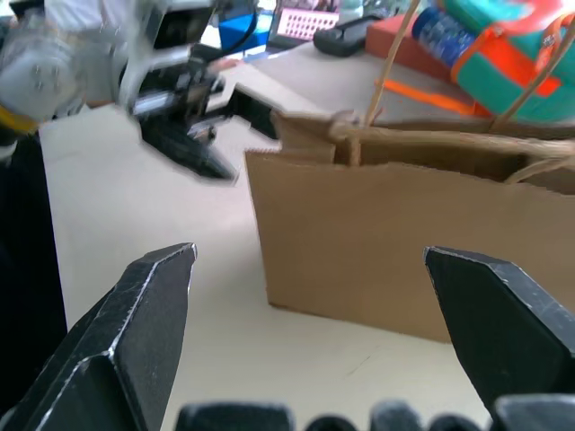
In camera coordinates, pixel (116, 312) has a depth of 6.4 cm.
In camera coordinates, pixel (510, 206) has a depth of 17.1 cm.
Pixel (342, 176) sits 18.8 cm from the camera.
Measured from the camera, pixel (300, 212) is 21.3 cm away.
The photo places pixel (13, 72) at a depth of 24.6 cm.
